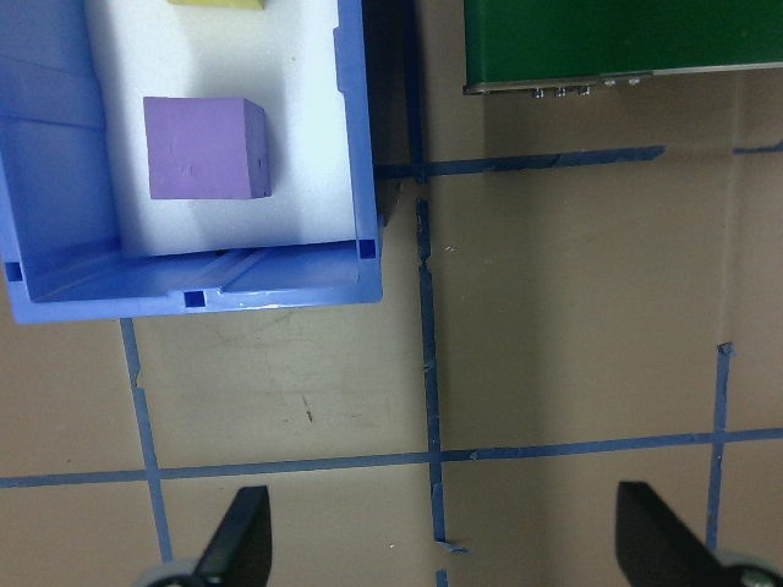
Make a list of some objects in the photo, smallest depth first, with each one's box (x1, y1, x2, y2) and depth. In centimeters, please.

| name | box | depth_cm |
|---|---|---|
| purple cube | [144, 97, 272, 199] | 33.3 |
| blue plastic bin | [0, 0, 382, 323] | 33.7 |
| green box | [465, 0, 783, 93] | 34.0 |

